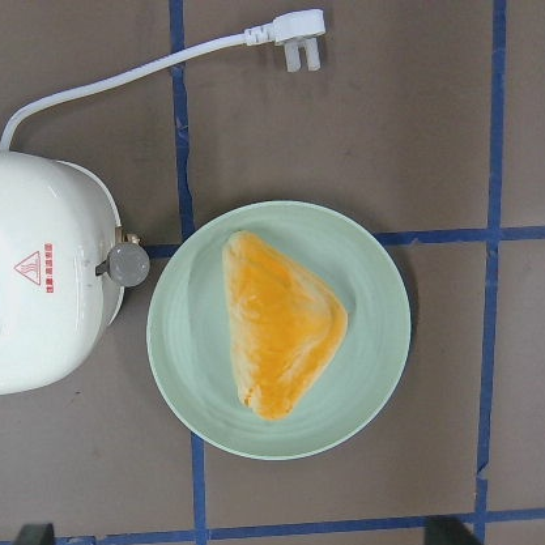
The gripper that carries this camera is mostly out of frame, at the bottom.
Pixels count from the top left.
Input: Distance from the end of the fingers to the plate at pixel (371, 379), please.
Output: 13.5 inches
